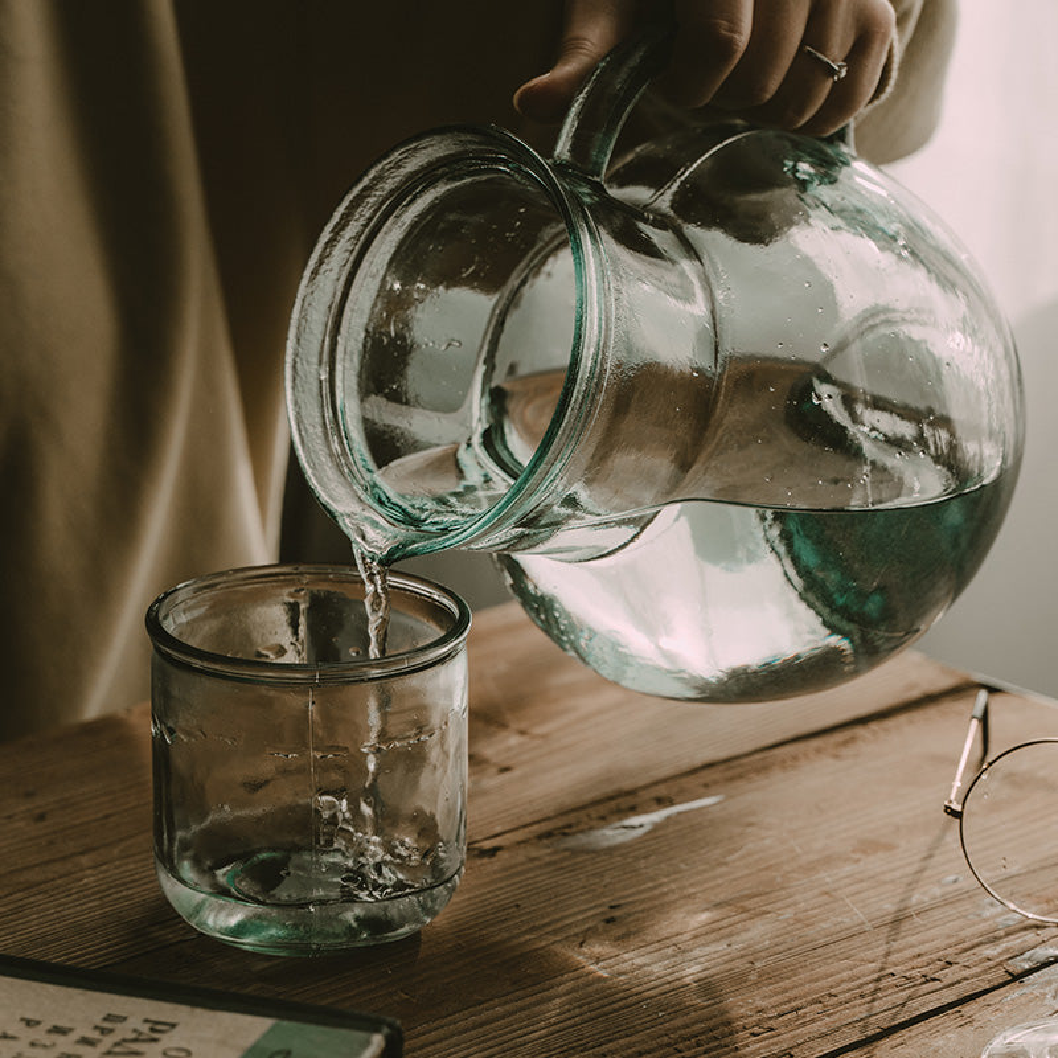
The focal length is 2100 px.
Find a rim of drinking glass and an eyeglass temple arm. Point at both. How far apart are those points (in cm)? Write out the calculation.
Rim of drinking glass: at (295, 667), depth ≈ 49.2 cm
Eyeglass temple arm: at (967, 747), depth ≈ 61.4 cm
Difference in the image plane ≈ 18.5 cm
Depth difference = 61.4 − 49.2 = 12.2 cm
Total distance = √(difference in the image plane² + depth difference²) = √(18.5² + 12.2²) = 22.2 cm
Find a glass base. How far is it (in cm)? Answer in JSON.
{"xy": [306, 918], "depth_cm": 50.9}
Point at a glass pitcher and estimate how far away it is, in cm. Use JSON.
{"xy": [663, 393], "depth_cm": 51.9}
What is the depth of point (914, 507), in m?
0.558
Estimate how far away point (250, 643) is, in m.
0.550
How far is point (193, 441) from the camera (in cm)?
76.7
